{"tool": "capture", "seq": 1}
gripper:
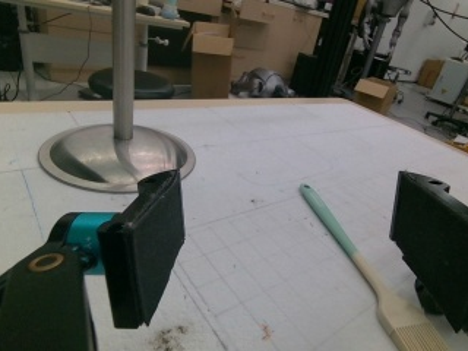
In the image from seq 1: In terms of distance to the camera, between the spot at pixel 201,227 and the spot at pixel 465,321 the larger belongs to the spot at pixel 201,227.
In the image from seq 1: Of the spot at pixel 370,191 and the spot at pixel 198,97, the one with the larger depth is the spot at pixel 198,97.
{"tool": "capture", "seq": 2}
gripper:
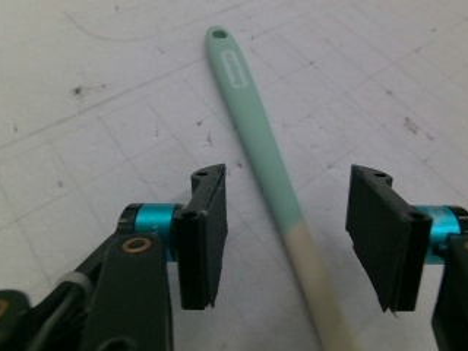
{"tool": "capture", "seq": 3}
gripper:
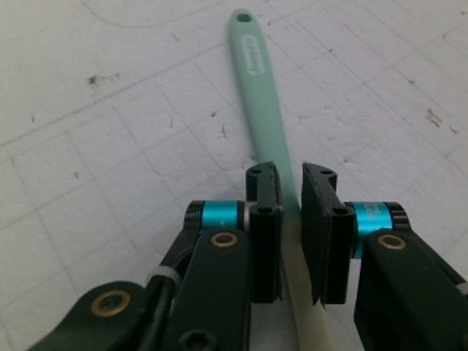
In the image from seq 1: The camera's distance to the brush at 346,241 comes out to 26.7 cm.
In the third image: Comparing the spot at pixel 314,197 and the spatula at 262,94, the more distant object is the spatula at 262,94.
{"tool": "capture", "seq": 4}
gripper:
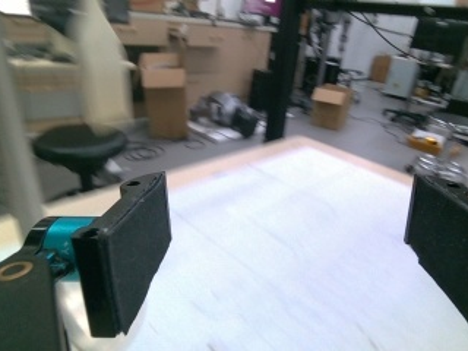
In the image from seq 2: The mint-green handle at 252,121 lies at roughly 13.0 cm from the camera.
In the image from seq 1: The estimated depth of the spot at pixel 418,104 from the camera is 403.9 cm.
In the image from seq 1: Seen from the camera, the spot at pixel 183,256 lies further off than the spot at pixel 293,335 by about 4.3 cm.
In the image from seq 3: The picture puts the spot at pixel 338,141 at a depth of 12.7 cm.
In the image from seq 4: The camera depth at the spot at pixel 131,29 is 249.7 cm.
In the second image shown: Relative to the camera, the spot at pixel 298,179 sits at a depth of 12.3 cm.
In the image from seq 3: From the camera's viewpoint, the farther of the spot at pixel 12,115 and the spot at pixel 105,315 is the spot at pixel 12,115.
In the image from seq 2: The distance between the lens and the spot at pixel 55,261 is 10.4 cm.
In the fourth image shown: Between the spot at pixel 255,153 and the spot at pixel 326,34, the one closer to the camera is the spot at pixel 255,153.
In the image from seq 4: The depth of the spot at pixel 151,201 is 8.8 cm.
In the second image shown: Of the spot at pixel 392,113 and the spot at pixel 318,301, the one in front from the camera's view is the spot at pixel 318,301.
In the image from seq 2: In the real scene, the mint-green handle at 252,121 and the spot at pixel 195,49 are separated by 5.5 cm, point to point.
